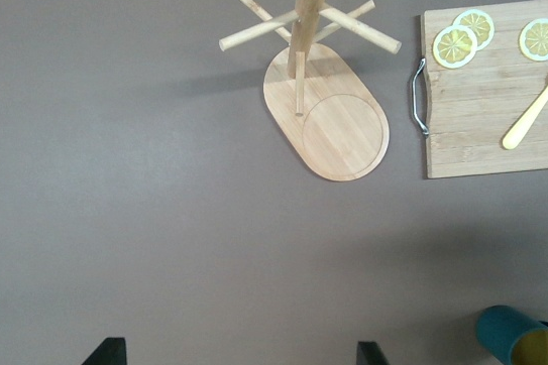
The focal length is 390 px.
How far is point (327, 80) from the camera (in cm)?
57.1
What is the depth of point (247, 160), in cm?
59.6
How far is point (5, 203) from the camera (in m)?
0.61
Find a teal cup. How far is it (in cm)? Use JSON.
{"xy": [538, 351], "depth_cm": 56.6}
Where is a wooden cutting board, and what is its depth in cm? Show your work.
Position in the image: (477, 100)
Edge pixels: (503, 4), (510, 170)
Apparent size = √((510 - 503)² + (170 - 4)²) = 166 px
True size ≈ 23.6 cm
Depth = focal length · true size / apparent size = 390 · 23.6 / 166 = 55.4 cm
